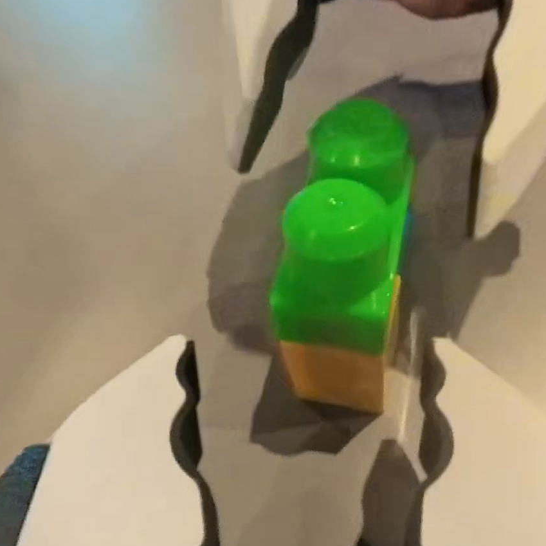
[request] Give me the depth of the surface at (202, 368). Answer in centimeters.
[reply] 19.9 centimeters
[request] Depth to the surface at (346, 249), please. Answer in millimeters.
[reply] 123 millimeters
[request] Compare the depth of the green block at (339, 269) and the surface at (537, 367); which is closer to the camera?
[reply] The green block at (339, 269)
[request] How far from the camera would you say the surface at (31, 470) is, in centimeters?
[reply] 8.3 centimeters
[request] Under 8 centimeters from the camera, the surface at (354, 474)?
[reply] No
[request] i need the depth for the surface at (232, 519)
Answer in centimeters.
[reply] 15.7 centimeters
